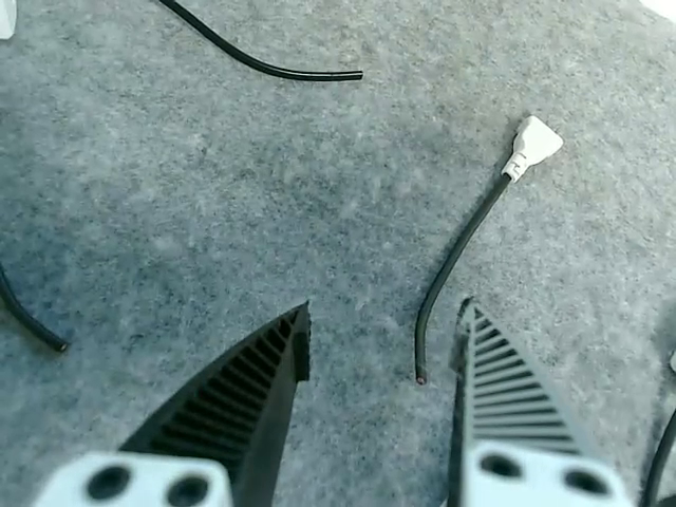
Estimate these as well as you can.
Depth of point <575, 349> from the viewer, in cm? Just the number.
20.3
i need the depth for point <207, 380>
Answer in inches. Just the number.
4.0
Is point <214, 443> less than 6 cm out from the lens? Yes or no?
no
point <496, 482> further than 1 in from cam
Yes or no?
yes
